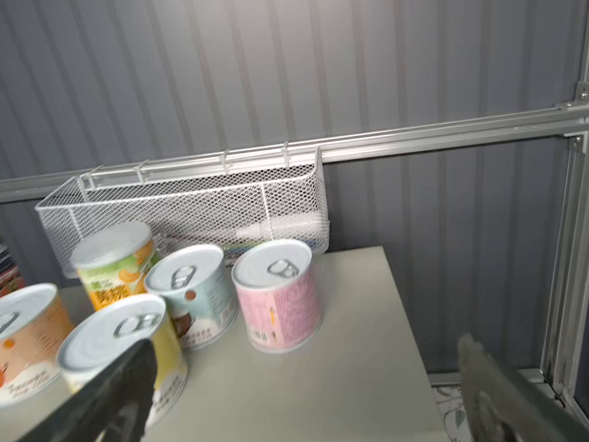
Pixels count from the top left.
the orange can at pixel x=3, y=344 lateral offset: Left 25.1 centimeters.
fingertips nearer the pink-labelled can at pixel x=272, y=275 or the small white-lidded can at pixel x=189, y=277: The pink-labelled can.
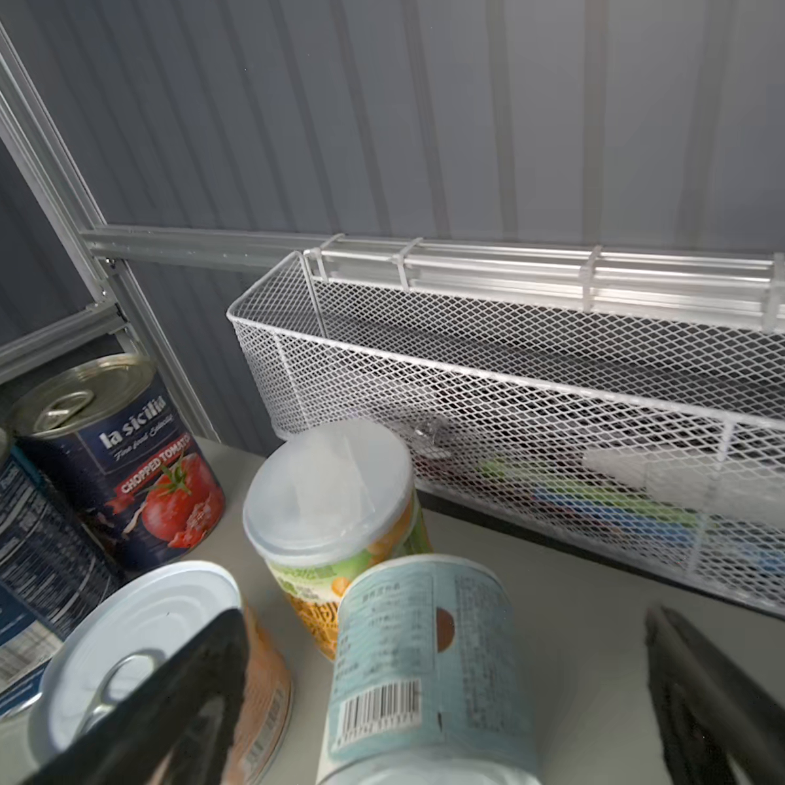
the small white-lidded can at pixel x=139, y=628 lateral offset: Left 12.4 centimeters.
